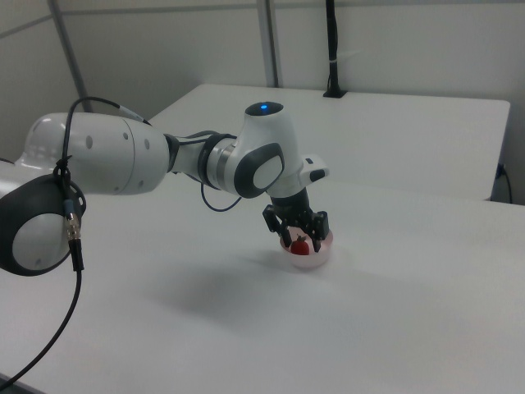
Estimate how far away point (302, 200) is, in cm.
98.2
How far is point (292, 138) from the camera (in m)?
0.900
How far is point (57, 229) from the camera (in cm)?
55.2
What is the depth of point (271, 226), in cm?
107.6
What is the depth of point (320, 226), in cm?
100.7
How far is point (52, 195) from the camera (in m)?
0.557
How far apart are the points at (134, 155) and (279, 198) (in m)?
0.380
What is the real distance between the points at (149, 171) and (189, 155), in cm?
21.5
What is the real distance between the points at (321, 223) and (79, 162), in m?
0.527
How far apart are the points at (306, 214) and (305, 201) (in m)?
0.030
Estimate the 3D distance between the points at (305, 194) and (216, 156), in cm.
21.7
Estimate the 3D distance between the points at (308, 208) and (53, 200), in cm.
55.5
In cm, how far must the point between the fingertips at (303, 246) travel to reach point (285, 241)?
3.9
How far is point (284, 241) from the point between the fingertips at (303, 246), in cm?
4.3
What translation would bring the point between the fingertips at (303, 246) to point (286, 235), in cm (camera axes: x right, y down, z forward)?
-3.6, -2.5, -0.1
